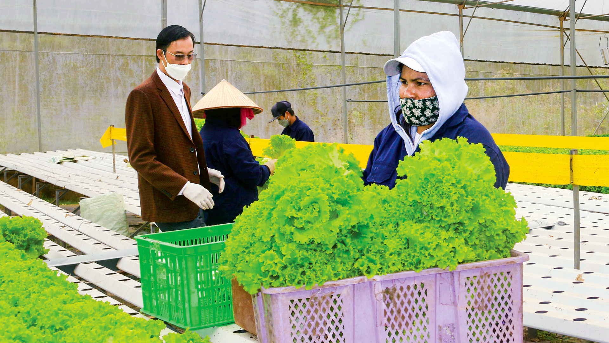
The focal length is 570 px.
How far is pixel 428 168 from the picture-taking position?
1184mm

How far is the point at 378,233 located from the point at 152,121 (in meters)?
1.50

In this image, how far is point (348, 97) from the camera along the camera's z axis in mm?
16188

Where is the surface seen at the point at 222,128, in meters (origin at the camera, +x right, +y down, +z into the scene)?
(-0.42, -0.22, 2.93)

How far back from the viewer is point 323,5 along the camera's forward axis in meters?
14.4

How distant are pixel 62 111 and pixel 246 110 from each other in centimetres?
1028

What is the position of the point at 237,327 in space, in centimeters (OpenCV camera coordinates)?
(-20, 46, 168)

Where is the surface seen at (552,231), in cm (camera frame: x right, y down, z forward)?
(166, 40, 380)

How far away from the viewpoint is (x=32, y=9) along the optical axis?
1154 centimetres

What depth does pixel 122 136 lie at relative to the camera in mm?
7672

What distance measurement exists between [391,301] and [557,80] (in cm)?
1993

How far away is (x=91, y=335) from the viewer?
1.17 m

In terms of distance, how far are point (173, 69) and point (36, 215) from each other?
3.22 meters

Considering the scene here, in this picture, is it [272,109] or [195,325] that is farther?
[272,109]

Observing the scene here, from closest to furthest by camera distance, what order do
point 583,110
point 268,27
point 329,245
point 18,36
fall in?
point 329,245
point 18,36
point 268,27
point 583,110

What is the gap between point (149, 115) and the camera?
2387 millimetres

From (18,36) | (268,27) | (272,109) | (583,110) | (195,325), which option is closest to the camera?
(195,325)

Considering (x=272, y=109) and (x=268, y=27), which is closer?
(x=272, y=109)

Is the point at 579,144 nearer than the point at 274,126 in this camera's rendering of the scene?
Yes

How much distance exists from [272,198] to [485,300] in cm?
49

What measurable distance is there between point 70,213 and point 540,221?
155 inches

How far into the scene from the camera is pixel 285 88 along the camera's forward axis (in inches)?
615

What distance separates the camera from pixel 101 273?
2.83m
